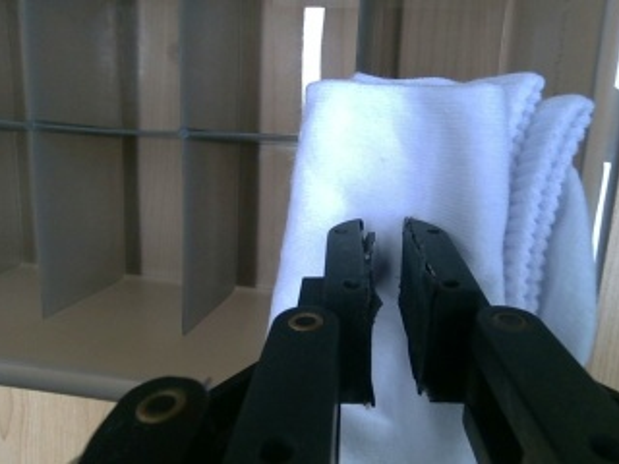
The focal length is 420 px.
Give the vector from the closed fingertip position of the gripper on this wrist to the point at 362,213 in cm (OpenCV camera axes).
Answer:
(-0.5, -1.2, -0.9)

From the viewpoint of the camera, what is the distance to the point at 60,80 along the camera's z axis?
0.551 ft

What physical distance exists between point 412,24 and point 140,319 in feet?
0.533

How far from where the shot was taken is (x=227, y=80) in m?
0.174

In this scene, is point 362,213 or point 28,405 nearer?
point 362,213

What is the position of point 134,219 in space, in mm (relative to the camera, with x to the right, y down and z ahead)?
(-84, -6, 210)

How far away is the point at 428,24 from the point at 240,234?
122mm

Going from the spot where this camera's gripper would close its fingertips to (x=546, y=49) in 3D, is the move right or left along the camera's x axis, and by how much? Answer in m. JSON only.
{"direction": "right", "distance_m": 0.076}

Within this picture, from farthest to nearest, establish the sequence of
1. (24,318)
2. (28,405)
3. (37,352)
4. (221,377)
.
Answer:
(28,405), (24,318), (37,352), (221,377)

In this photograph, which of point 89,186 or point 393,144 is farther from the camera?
point 89,186

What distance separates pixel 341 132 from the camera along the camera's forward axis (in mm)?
102

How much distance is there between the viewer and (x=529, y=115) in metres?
0.106

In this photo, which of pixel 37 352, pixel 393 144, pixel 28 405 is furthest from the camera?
pixel 28 405

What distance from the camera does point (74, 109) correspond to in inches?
6.90

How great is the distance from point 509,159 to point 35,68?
163mm

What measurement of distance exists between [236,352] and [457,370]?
91 mm

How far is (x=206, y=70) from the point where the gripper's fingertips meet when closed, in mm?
98

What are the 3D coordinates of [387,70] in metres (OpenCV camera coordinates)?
(0.033, -0.067, 0.173)

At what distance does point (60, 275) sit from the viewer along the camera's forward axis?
6.93 inches

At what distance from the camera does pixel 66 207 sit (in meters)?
0.176

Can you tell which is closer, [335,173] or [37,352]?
[335,173]

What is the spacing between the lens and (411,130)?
0.098 m

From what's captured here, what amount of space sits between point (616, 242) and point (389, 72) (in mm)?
120

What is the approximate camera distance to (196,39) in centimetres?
14.9

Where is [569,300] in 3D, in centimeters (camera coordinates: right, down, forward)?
(5.8, 1.5, 8.9)

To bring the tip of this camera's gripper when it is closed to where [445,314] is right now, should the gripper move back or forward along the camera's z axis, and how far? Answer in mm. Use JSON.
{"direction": "back", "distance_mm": 38}

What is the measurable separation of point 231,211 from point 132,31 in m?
0.092
